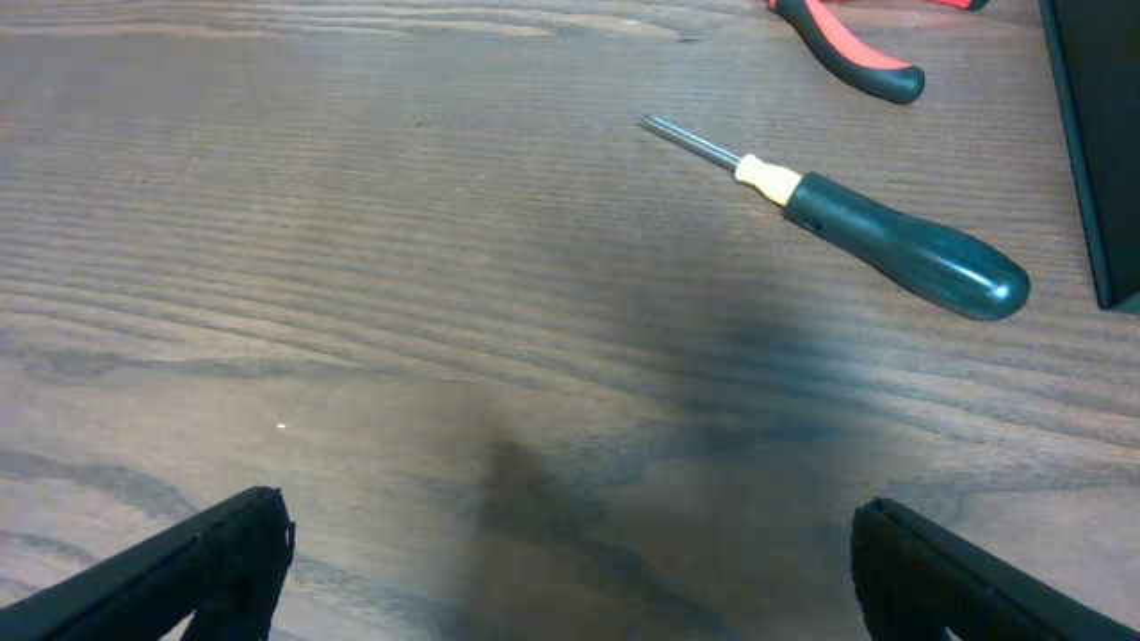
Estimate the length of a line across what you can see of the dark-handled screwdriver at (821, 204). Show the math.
True span: about 15.0 cm
Endpoints: (645, 116), (1023, 305)
Span in the image = sqrt((1023 - 645)^2 + (305 - 116)^2) = 423 px
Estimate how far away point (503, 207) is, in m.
0.233
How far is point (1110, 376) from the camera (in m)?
0.171
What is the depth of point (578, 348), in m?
0.199
